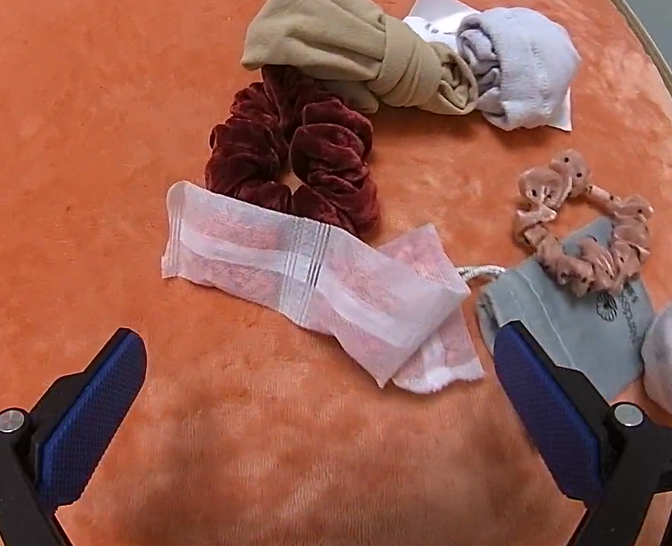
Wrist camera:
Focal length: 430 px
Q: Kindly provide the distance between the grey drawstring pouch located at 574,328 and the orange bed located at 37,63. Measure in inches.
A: 12.7 inches
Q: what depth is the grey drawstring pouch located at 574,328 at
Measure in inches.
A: 6.4 inches
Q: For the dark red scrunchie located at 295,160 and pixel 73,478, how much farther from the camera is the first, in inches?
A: 3.8 inches
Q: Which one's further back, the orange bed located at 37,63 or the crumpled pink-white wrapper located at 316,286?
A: the orange bed
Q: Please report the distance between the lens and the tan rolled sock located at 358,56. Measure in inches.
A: 6.3 inches
